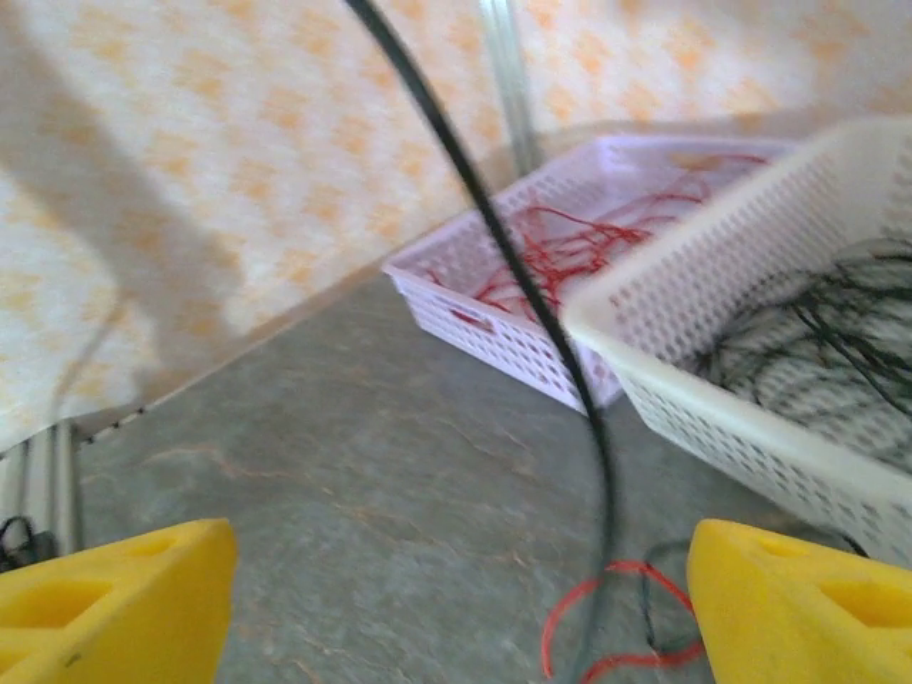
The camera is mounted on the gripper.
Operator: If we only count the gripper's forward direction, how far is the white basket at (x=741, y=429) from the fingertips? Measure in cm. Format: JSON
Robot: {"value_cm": 13.1}
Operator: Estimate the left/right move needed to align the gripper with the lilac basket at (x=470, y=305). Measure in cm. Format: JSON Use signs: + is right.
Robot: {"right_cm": 0.7}
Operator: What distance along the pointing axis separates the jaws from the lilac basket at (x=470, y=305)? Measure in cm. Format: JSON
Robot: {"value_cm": 33.1}
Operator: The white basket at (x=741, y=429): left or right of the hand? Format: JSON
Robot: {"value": "right"}
